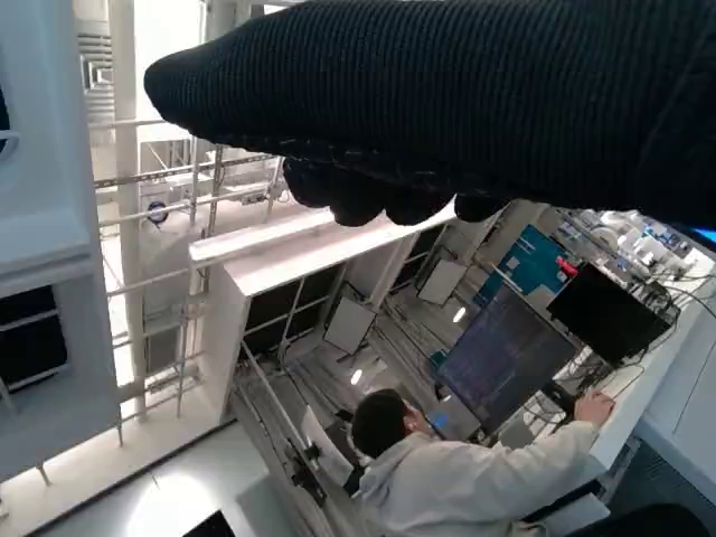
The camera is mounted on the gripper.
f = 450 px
So is the glove at column 449, row 101 further from the camera than 10 cm, would you say? Answer in JSON.
Answer:
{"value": false}
What's the distance to point column 337, row 58 from the camera position in centimeters? Answer in JSON.
Answer:
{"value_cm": 6.5}
How far does the glove at column 449, row 101 sit from point column 337, row 58 in centimeters? Answer in JSON.
Answer:
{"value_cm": 1.8}
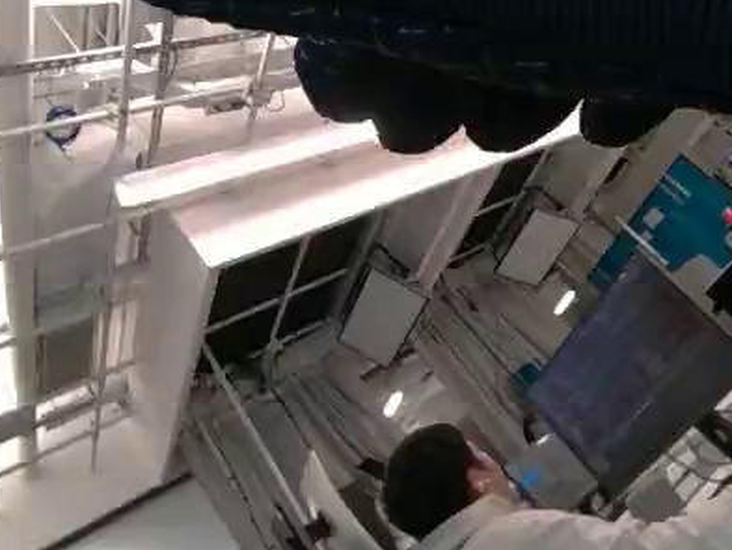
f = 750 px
So is point column 699, row 43 further from the camera than 4 cm, would you say? Answer in JSON.
Answer:
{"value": true}
What's the distance to point column 505, row 27 from the camera position in centimeters? Answer in JSON.
Answer:
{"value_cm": 6.3}
How far does point column 699, row 43 sit from point column 488, row 0 in centimeters? Answer in JSON.
Answer:
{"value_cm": 1.8}
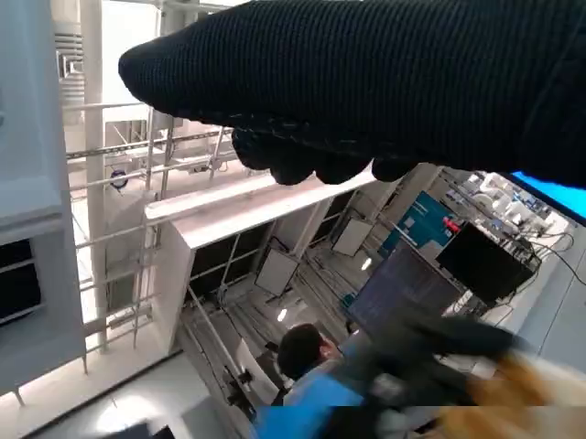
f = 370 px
So is point column 428, row 69 further from the camera than 10 cm, would you say? Answer in JSON.
Answer:
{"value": false}
What's the distance to point column 533, row 36 from the camera position in centimeters? Answer in JSON.
Answer:
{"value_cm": 4.7}
How far does point column 155, row 82 sit from point column 314, row 64 in centimeters? Answer in JSON.
Answer:
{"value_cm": 3.6}
